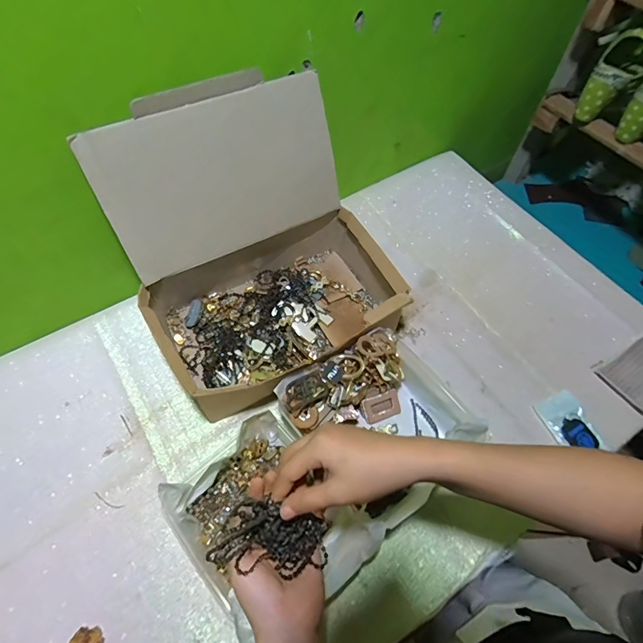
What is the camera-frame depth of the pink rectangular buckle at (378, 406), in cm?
56.8
